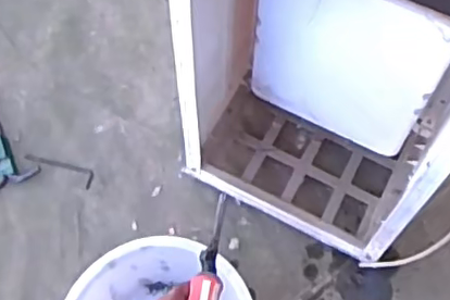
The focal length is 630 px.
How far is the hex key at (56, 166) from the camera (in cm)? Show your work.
Edge pixels: (26, 154), (92, 183)
Actual size ≈ 11.2 cm
Size in pixels = sqrt((92 - 26)^2 + (183 - 154)^2) = 72 px
Depth = focal length * actual size / size in pixels = 630 * 11.2 / 72 = 98.0 cm
